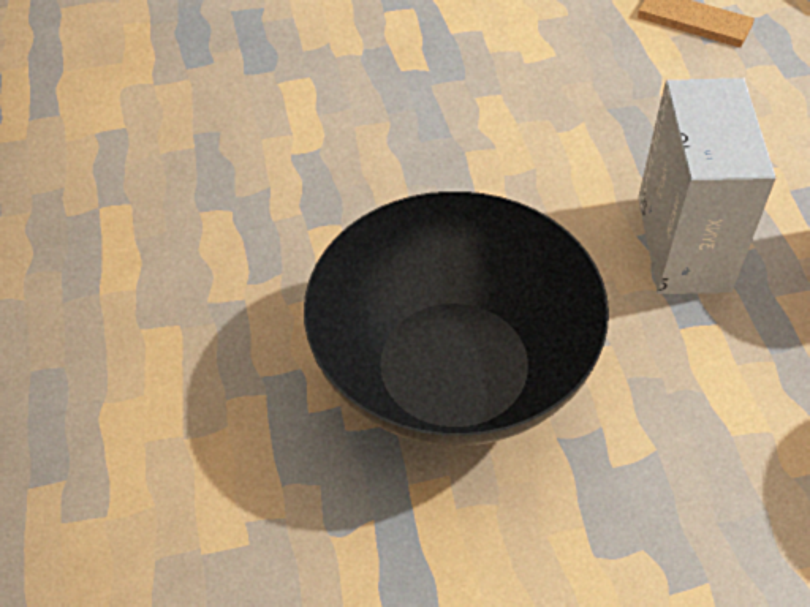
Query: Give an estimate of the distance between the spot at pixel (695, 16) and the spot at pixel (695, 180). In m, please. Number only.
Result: 0.269
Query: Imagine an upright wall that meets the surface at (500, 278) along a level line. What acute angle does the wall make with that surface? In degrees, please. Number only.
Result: 42
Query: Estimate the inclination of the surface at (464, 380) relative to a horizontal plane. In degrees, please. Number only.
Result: 0
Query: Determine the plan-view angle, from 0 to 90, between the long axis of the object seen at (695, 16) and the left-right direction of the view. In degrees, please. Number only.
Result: 28
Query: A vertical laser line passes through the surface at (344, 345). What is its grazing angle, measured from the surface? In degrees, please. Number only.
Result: 39
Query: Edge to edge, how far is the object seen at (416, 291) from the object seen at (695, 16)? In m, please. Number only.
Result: 0.264
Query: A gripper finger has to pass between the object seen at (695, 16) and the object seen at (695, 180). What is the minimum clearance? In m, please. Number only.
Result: 0.151
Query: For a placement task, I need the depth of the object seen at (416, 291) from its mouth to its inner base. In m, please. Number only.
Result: 0.056
